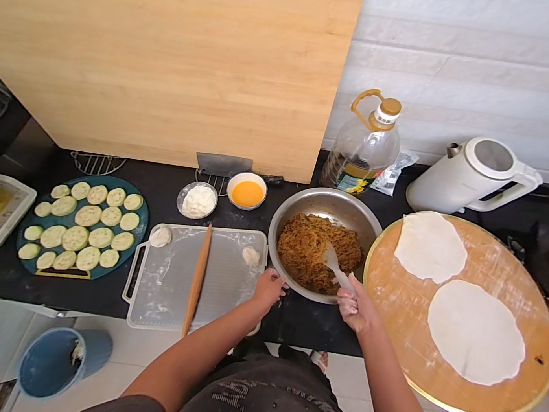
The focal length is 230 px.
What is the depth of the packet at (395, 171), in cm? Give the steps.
Endpoints: (409, 150), (380, 192)
Real size ≈ 16.7 cm
Apparent size = √((409 − 380)² + (192 − 150)²) = 51 px
Depth = focal length × real size ÷ apparent size = 230 × 16.7 ÷ 51 = 75.3 cm
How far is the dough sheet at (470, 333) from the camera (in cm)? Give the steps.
Endpoints: (435, 293), (516, 374)
Real size ≈ 27.3 cm
Apparent size = √((516 − 435)² + (374 − 293)²) = 115 px
Depth = focal length × real size ÷ apparent size = 230 × 27.3 ÷ 115 = 54.6 cm
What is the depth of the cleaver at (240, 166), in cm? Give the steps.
Endpoints: (197, 164), (282, 176)
Real size ≈ 28.4 cm
Apparent size = √((282 − 197)² + (176 − 164)²) = 86 px
Depth = focal length × real size ÷ apparent size = 230 × 28.4 ÷ 86 = 76.0 cm
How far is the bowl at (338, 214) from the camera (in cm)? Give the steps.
Endpoints: (341, 190), (298, 293)
Real size ≈ 32.5 cm
Apparent size = √((341 − 298)² + (293 − 190)²) = 112 px
Depth = focal length × real size ÷ apparent size = 230 × 32.5 ÷ 112 = 66.7 cm
